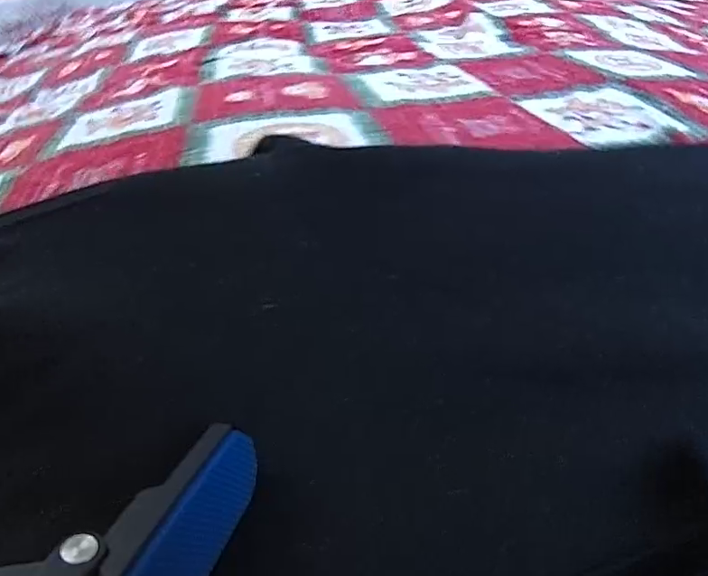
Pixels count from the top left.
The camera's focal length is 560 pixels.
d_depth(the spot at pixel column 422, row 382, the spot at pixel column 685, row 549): 3.6 cm
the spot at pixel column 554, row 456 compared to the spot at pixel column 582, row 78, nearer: The spot at pixel column 554, row 456
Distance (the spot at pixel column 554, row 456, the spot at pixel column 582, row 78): 30.6 cm
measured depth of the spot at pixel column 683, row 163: 17.5 cm
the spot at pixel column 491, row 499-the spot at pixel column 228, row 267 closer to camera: The spot at pixel column 491, row 499
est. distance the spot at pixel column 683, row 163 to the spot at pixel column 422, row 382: 13.6 cm
